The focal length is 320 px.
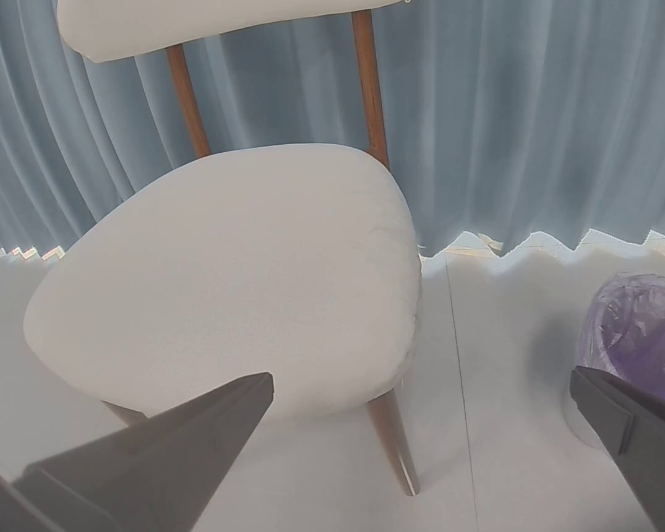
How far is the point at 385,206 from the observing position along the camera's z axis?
29.1 cm

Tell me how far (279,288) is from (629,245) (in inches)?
38.96

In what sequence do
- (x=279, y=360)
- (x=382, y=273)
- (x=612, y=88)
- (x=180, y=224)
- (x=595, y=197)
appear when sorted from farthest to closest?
(x=595, y=197) > (x=612, y=88) > (x=180, y=224) > (x=382, y=273) > (x=279, y=360)

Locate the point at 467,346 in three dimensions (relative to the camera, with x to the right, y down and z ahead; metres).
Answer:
(0.277, 0.177, 0.636)

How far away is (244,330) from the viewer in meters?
0.229

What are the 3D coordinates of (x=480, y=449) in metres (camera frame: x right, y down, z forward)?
(0.237, 0.329, 0.487)

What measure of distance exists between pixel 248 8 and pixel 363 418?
673 mm

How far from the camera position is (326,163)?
36.4 cm

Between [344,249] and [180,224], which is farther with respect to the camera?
[180,224]

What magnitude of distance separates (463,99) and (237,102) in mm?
449

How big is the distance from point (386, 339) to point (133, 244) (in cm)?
29.9

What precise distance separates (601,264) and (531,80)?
562mm

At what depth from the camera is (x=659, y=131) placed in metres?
0.440

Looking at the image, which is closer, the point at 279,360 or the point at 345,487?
the point at 279,360

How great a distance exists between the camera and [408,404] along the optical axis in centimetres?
58.5

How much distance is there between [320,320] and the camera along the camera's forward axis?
21.6cm

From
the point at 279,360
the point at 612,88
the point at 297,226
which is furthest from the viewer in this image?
the point at 612,88

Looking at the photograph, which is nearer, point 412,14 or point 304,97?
point 412,14

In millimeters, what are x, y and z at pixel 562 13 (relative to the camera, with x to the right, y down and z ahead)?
(392, -455, 368)

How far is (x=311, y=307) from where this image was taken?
0.226 meters

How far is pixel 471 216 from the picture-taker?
743mm

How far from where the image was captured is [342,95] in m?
0.554

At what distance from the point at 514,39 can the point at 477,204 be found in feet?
1.275
